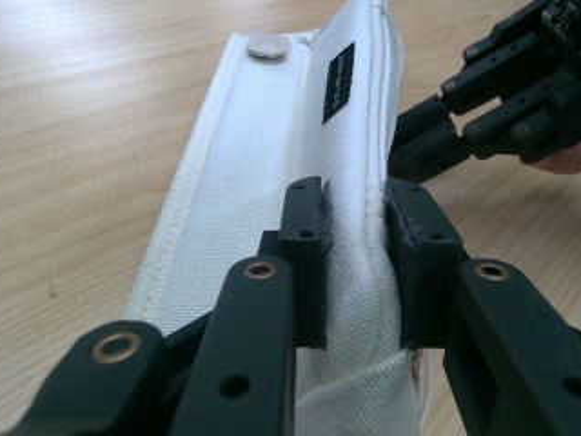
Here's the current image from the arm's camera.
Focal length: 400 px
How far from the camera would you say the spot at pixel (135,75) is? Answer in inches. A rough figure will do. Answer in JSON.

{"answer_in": 10}

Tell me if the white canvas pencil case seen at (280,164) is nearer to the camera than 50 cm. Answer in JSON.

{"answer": true}

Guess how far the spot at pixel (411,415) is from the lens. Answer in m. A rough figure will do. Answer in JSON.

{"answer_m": 0.09}

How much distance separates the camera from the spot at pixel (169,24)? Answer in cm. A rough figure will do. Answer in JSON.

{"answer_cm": 29}

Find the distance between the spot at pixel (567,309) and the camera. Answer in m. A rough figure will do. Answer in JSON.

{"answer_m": 0.20}

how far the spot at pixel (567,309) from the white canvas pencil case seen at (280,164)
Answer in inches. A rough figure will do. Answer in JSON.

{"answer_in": 7}

